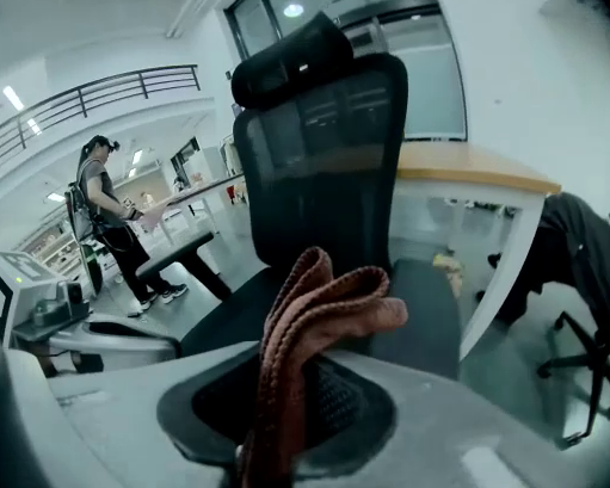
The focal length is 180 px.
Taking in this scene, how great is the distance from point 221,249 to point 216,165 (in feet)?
9.800

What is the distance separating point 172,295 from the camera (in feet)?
4.545

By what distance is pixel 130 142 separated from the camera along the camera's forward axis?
106.92 inches

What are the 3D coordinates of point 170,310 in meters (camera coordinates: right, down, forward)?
(-1.114, 0.552, 1.205)

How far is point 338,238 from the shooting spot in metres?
0.461

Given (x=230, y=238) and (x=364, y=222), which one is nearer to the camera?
(x=364, y=222)

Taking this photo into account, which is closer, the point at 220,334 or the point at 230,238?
the point at 220,334

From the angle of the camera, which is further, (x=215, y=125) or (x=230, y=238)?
(x=215, y=125)

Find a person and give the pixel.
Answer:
(100, 215)

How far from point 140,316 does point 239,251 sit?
1.185m

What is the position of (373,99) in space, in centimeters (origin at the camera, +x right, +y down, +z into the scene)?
(14.3, -29.1, 31.0)

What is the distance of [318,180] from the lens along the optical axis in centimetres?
44.1

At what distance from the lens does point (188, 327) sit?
3.387 ft

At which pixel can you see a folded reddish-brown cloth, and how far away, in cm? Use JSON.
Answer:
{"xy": [309, 312], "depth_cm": 8.0}

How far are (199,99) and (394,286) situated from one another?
470.2 cm

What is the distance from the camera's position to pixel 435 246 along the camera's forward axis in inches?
50.87

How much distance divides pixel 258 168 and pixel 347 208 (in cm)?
30.1

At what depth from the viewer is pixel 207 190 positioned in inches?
50.89

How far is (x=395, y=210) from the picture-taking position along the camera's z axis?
6.346 ft
